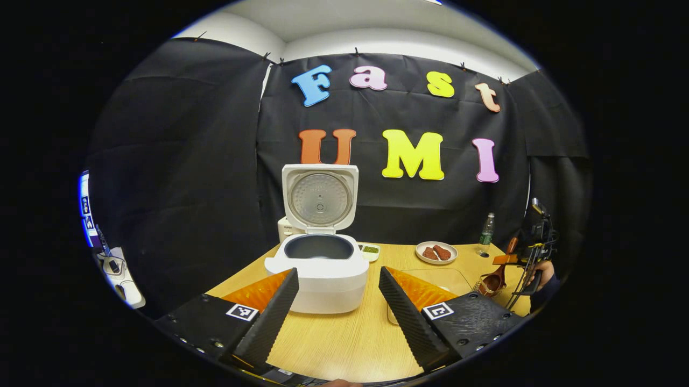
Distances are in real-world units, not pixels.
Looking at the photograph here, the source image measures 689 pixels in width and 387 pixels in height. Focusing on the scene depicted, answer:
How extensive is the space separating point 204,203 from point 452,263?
1134 millimetres

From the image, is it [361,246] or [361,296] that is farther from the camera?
[361,246]

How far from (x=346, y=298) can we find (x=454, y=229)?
808 mm

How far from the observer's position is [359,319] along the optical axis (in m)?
0.31

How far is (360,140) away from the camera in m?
0.86

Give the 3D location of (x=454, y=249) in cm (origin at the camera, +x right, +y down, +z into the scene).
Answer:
(48.4, 26.3, 61.4)

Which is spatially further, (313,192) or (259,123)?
(259,123)

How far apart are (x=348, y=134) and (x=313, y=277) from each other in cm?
80.7

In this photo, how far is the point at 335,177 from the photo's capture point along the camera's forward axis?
49.9cm

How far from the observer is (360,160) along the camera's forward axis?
2.863 feet

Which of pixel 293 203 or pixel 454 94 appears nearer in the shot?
pixel 293 203

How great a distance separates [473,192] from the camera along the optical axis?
763 millimetres

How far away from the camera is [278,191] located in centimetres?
93.2

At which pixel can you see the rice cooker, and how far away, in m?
[319, 262], 0.330 m

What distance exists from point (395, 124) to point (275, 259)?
87.7cm

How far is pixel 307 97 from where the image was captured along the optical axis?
0.85 meters

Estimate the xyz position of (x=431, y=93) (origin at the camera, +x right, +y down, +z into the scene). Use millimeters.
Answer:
(508, -681, 726)

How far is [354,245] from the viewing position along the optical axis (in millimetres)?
476

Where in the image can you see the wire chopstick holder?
(483, 286)
